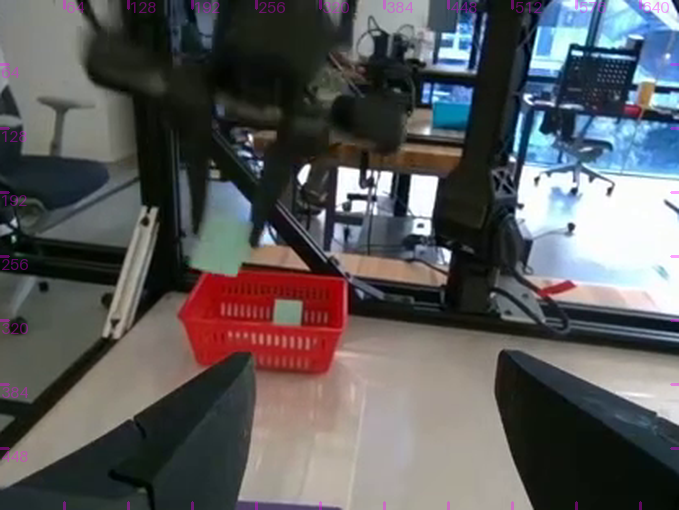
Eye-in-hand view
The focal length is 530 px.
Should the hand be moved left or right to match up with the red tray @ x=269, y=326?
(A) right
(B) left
B
